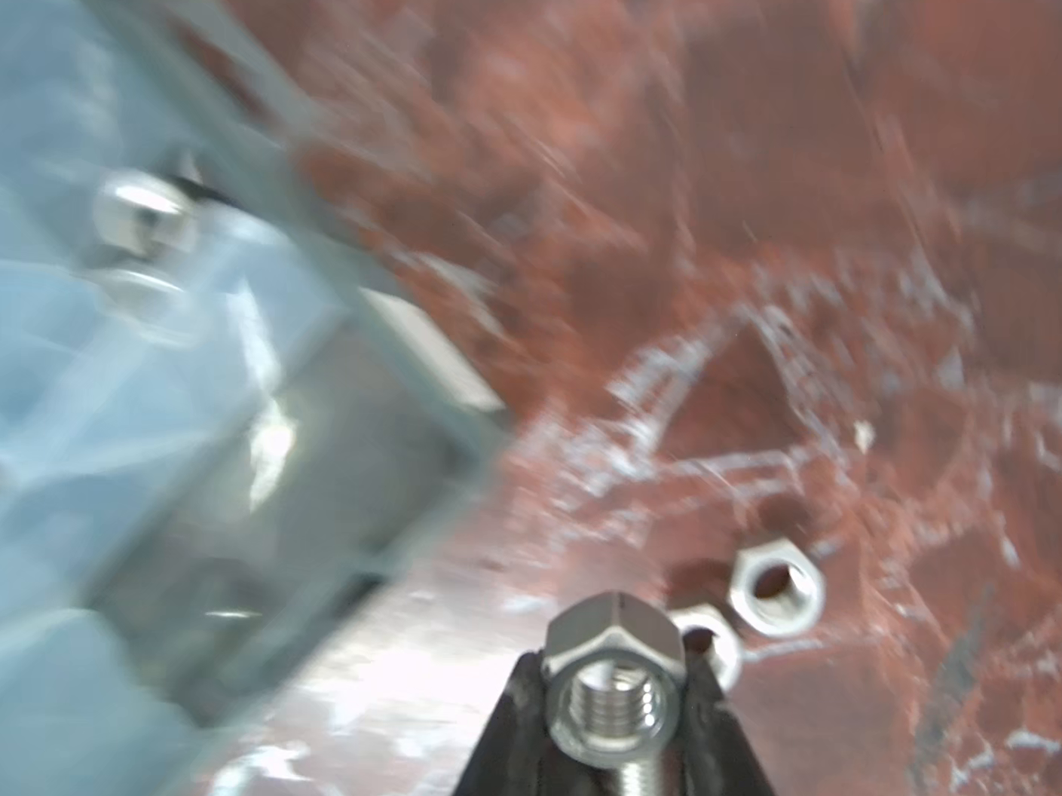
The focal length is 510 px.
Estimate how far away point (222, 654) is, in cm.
16.5
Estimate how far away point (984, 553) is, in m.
0.147
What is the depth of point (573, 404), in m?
0.153
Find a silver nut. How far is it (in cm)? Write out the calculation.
Position in the image: (782, 613)
Edge pixels: (741, 619), (809, 559)
Apparent span = sqrt((809 - 741)^2 + (619 - 559)^2) = 91 px
Actual span ≈ 2.5 cm
Distance from the camera = focal length * actual span / apparent span = 510 * 2.5 / 91 = 14.0 cm
